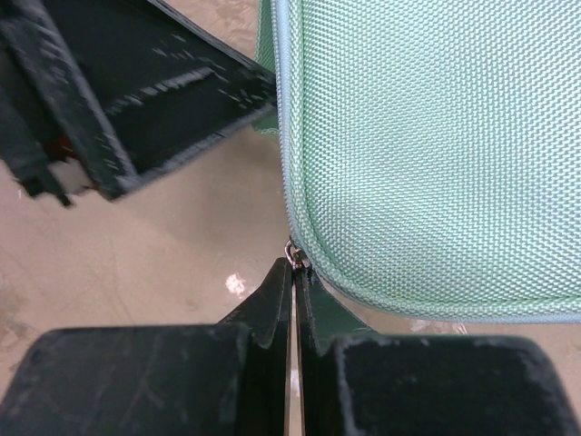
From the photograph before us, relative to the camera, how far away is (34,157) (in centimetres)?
9.9

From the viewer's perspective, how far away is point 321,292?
0.10 meters

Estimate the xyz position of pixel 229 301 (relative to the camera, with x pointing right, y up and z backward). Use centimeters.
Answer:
(-4.4, -5.0, -23.1)

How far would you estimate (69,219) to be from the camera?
26.5cm

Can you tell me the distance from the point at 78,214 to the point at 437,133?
0.26 meters

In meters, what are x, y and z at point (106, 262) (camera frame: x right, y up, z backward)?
(-0.137, -0.028, -0.254)

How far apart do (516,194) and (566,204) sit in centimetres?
1.4

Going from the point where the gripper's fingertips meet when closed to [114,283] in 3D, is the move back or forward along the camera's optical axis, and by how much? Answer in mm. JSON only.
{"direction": "forward", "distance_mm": 102}

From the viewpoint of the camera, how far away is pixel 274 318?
3.32 inches

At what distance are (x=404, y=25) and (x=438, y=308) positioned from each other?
9.3cm

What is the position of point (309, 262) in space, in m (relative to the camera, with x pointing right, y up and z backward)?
(0.004, -0.013, -0.118)

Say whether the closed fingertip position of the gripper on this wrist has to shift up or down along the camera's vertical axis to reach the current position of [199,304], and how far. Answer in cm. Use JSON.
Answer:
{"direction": "down", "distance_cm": 3.5}

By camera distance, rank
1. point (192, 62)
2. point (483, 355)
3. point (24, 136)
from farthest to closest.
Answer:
point (192, 62) → point (24, 136) → point (483, 355)

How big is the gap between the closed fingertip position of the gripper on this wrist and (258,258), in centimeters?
8.3

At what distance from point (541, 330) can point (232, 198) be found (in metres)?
0.20

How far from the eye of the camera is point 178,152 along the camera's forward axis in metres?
0.12

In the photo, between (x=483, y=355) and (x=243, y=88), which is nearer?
(x=483, y=355)

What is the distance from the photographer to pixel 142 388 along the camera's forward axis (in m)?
0.03

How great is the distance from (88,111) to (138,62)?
0.03 m

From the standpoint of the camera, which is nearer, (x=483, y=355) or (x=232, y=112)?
(x=483, y=355)

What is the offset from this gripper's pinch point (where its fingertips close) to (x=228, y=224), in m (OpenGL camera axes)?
(-0.044, 0.017, -0.086)

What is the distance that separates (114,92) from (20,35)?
0.03 m

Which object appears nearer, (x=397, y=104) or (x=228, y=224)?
(x=397, y=104)

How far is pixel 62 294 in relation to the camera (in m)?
0.26

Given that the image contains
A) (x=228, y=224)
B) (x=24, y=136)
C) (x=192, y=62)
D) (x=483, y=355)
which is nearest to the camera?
(x=483, y=355)

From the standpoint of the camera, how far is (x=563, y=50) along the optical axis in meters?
0.11

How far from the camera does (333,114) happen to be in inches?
4.61
